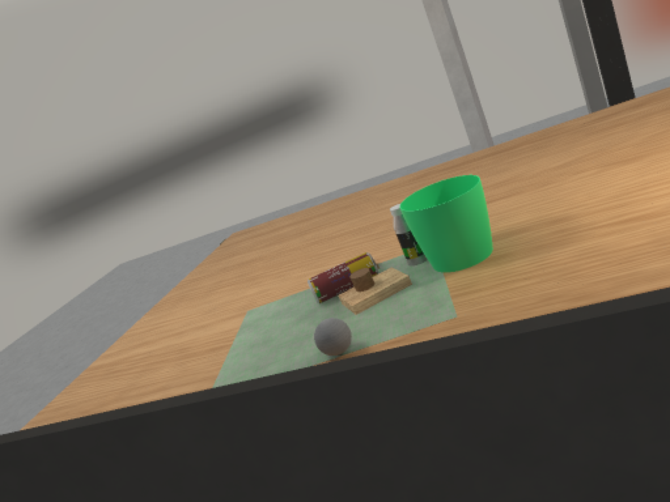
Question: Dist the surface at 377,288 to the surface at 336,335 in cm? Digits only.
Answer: 18.9

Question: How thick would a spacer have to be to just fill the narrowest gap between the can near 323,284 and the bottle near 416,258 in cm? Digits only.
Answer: 5.9

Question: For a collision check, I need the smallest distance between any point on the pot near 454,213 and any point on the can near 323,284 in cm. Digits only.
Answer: 9.8

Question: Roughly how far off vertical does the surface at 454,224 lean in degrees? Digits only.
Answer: 6

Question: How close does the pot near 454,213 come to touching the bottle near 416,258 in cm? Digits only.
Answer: 0.9

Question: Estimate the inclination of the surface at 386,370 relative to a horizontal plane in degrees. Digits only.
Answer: 90

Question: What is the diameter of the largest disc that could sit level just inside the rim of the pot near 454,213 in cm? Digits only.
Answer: 14.5

